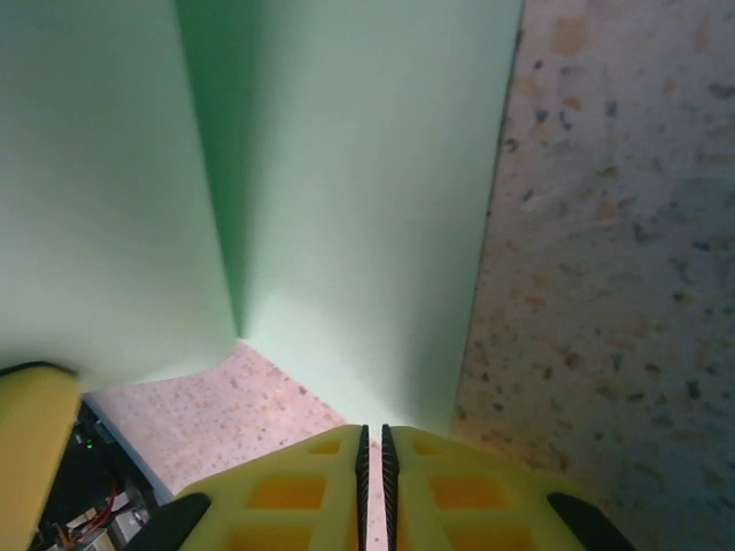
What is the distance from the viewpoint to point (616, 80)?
4.9 cm

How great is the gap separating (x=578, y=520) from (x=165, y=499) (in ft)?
1.32

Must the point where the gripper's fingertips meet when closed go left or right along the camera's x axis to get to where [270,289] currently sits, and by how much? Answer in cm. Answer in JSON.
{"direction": "left", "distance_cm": 2.7}

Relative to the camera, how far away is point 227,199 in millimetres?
114

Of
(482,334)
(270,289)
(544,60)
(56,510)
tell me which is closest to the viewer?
(544,60)

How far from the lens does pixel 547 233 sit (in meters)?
0.06

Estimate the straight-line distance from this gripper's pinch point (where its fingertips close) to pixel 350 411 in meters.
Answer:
0.02

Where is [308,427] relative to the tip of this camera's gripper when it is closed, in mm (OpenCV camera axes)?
(-19, 9, 40)

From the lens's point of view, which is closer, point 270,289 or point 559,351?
point 559,351

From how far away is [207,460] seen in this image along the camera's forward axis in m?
0.23

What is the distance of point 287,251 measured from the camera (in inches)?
4.14

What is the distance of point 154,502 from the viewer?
0.40m

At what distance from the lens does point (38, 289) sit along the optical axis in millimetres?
81

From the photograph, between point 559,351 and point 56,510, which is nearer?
point 559,351

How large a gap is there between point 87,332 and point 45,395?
1.4 centimetres

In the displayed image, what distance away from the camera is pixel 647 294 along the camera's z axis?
0.180 ft

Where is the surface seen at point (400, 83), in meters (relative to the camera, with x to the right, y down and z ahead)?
(0.005, -0.030, 0.068)

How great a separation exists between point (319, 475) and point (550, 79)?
0.06 meters

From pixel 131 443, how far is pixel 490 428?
39.6cm

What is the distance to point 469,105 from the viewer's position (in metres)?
0.06

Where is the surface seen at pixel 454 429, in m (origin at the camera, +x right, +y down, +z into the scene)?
(0.017, 0.030, 0.089)

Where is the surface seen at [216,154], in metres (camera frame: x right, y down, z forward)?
(-0.037, -0.031, 0.110)

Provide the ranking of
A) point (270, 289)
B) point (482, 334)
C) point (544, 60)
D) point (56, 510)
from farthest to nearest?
point (56, 510)
point (270, 289)
point (482, 334)
point (544, 60)

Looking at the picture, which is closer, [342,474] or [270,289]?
[342,474]

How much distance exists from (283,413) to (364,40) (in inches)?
4.37

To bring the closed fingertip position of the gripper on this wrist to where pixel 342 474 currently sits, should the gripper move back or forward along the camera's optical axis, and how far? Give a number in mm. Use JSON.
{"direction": "back", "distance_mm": 25}

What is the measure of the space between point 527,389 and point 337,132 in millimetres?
55
